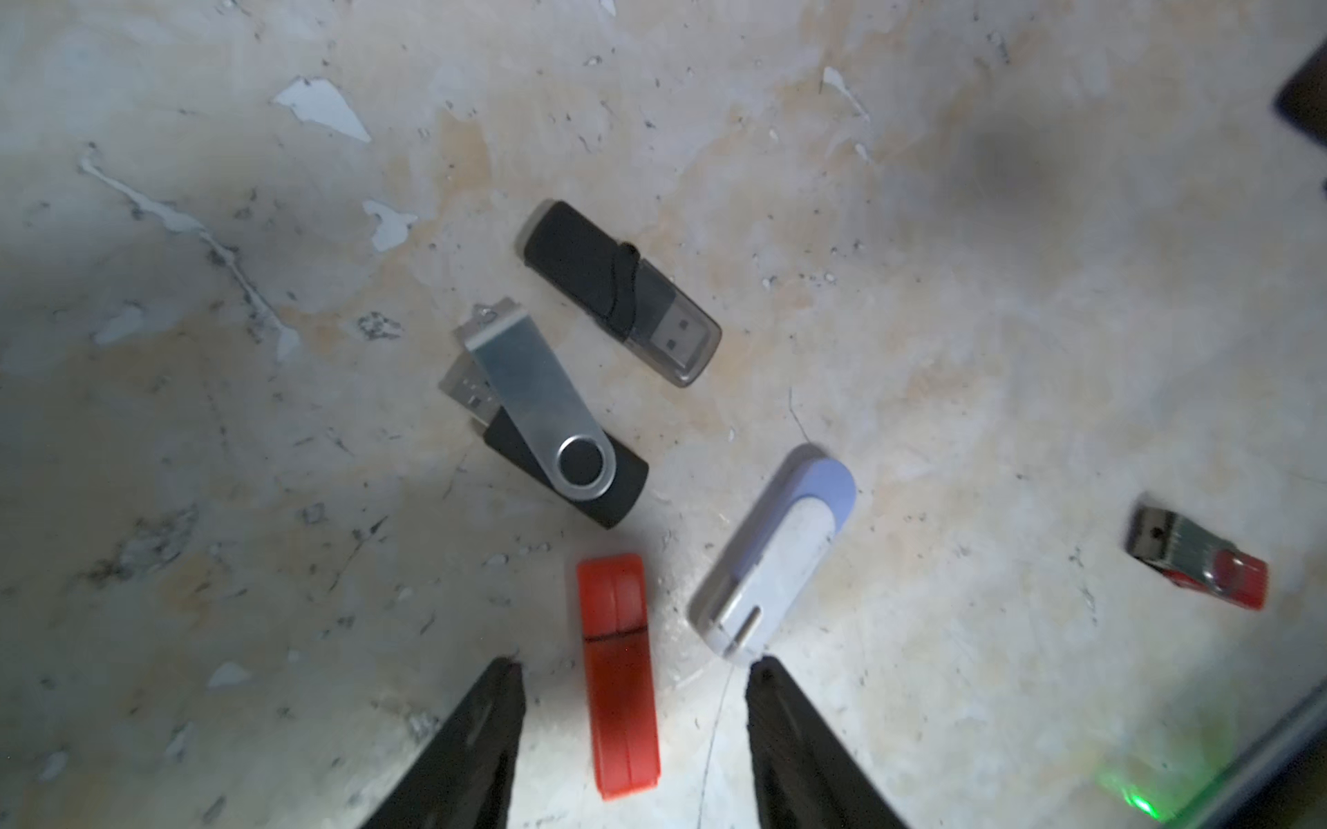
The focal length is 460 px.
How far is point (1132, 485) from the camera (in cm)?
16.7
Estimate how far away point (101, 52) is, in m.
0.103
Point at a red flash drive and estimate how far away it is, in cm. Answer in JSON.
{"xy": [619, 678], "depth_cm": 11.7}
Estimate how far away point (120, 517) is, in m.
0.100
